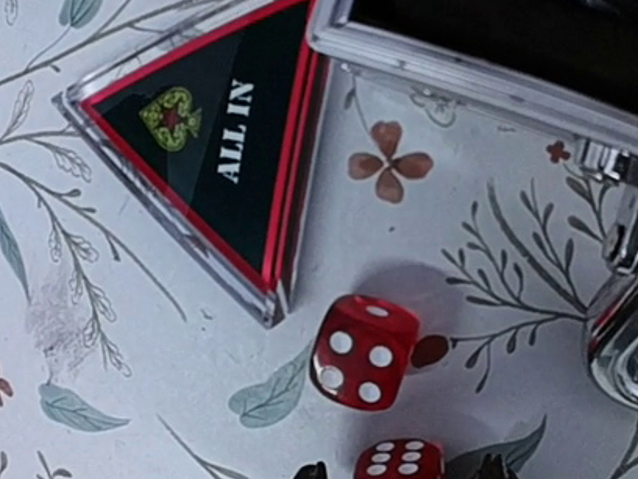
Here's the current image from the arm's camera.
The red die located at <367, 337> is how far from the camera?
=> 8.4 cm
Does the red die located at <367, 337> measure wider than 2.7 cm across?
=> nope
